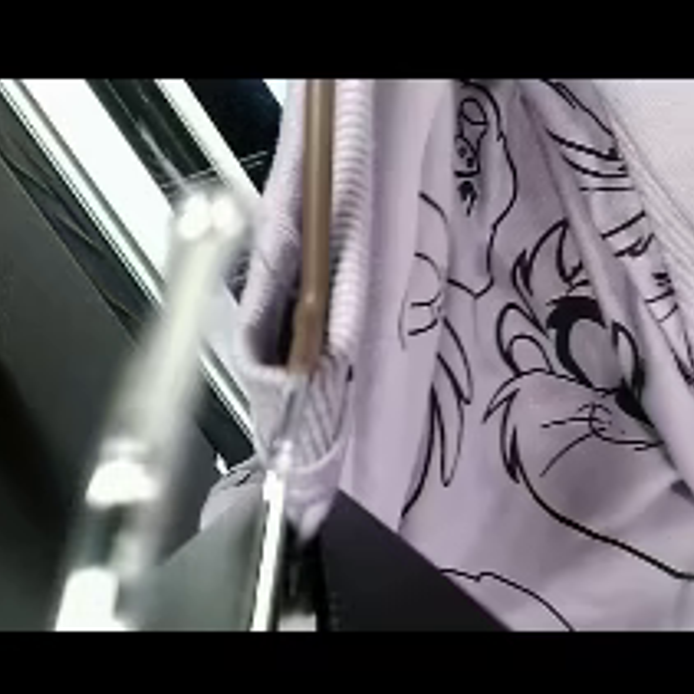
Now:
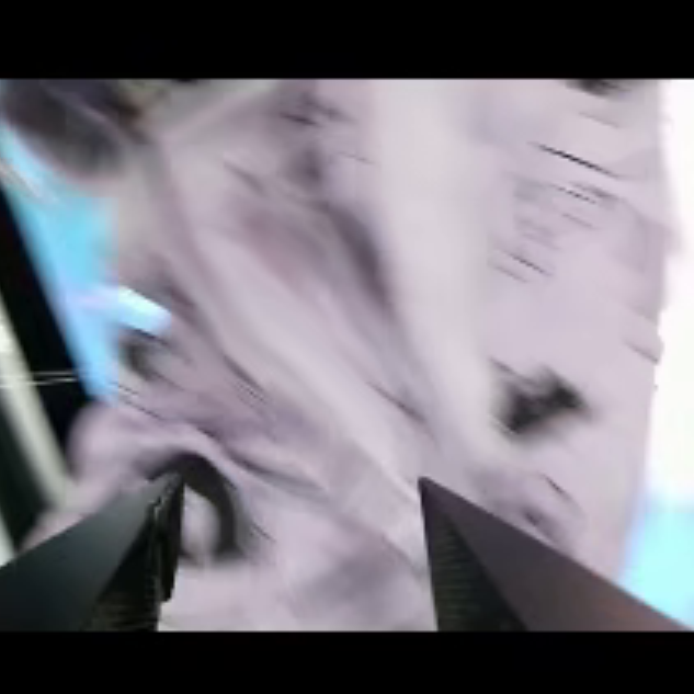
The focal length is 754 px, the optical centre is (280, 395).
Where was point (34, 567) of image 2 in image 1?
on the gripper
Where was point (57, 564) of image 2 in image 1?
on the gripper
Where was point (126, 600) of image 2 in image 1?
on the gripper
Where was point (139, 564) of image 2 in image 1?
on the gripper
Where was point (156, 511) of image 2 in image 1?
on the gripper
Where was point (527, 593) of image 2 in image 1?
on the gripper
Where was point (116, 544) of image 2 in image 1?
on the gripper
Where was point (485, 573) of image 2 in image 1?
on the gripper
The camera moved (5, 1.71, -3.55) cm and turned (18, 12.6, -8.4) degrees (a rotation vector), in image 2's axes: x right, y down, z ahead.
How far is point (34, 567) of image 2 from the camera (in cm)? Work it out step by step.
Same point in image 1: it moves with the camera, so can't triangulate
Depth ≈ 13.9 cm
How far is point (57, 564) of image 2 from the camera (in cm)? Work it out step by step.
Same point in image 1: it moves with the camera, so can't triangulate
Depth ≈ 14.1 cm
